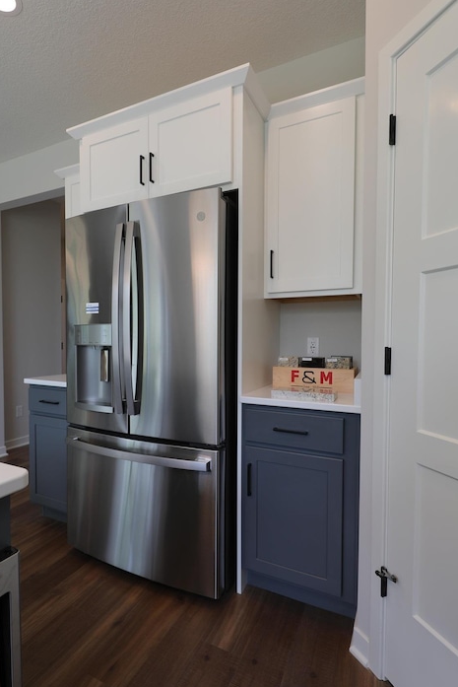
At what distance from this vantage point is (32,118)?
8.85ft

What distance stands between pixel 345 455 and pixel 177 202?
1.27m

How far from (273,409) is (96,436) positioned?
0.93 m

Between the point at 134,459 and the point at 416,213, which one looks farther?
the point at 134,459

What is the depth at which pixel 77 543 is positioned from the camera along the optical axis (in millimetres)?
1915

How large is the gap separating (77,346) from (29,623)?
122 cm

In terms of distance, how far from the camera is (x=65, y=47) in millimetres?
2019

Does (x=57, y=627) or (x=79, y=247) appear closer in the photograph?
(x=57, y=627)

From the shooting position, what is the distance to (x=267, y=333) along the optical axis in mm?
2003

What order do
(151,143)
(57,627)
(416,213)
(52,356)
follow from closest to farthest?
1. (416,213)
2. (57,627)
3. (151,143)
4. (52,356)

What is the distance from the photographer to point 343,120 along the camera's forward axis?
1711 millimetres

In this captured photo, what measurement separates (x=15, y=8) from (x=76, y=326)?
5.18 ft

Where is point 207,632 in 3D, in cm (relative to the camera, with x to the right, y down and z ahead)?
(-9, 116, 148)

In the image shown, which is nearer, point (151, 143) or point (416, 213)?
point (416, 213)

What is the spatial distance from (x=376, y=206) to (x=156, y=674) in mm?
1813

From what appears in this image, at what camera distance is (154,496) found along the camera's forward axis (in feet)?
5.48

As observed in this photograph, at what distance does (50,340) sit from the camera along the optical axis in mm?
4293

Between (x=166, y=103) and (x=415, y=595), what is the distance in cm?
220

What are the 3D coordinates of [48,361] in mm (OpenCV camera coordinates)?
(-2150, 209, 4254)

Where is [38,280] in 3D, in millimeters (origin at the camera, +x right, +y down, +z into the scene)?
(-2190, -724, 4102)

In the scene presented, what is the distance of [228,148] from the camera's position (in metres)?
1.64

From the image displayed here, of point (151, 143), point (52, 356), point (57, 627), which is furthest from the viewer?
point (52, 356)

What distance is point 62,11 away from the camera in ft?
5.85
